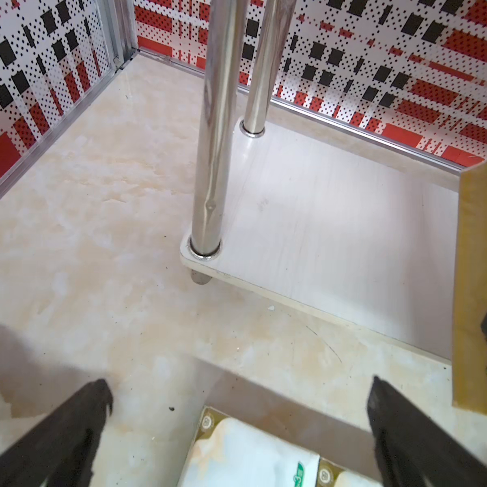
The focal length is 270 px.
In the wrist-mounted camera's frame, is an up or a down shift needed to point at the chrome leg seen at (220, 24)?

Up.

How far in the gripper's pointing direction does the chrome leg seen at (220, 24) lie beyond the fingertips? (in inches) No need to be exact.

2 inches.

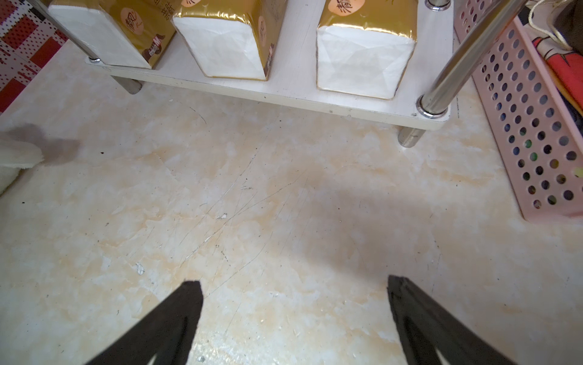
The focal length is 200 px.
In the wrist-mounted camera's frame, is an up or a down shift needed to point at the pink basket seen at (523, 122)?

Up.

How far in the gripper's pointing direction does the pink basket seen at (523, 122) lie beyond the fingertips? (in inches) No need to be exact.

7 inches.

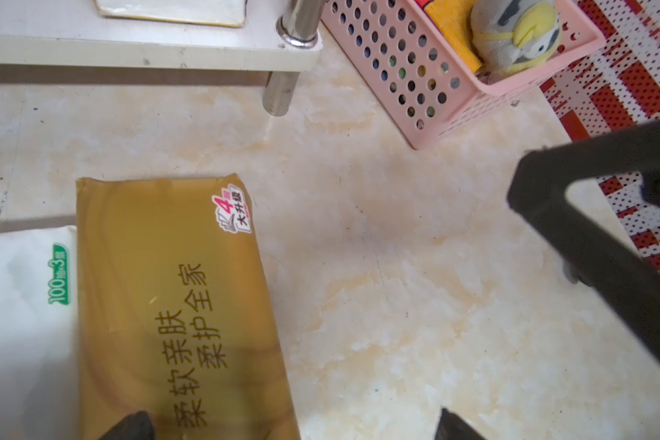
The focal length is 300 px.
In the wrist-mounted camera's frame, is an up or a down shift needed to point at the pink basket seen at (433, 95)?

Up.

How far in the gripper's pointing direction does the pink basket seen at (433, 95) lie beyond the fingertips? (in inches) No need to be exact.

9 inches.

